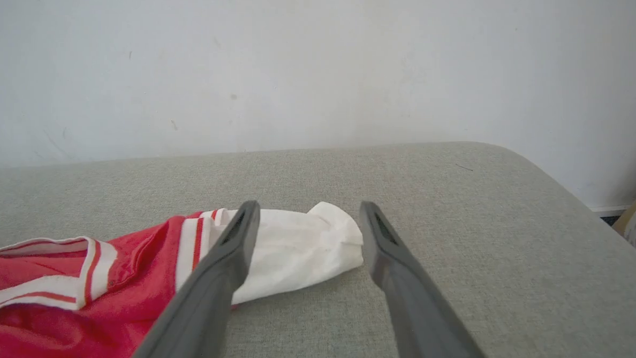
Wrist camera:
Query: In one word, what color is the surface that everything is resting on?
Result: grey
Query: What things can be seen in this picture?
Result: red and white garment, gripper fingers, grey surface, wall
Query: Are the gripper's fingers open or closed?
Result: open
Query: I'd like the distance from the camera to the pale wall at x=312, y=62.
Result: 16.5 inches
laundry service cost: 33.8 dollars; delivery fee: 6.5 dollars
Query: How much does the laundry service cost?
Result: 33.8 dollars
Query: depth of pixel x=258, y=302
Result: 7.2 inches
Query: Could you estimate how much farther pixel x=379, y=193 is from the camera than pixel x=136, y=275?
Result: 4.9 inches
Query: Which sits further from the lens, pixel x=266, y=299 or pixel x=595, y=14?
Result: pixel x=595, y=14
